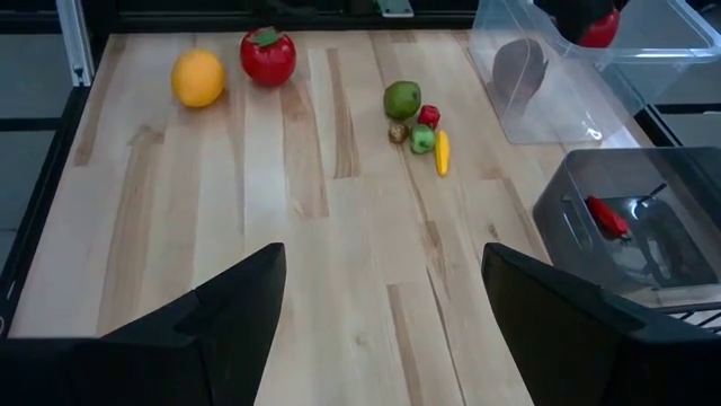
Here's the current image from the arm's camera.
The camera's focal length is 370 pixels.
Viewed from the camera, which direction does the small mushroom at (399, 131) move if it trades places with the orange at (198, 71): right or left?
left

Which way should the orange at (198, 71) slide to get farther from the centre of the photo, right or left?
left

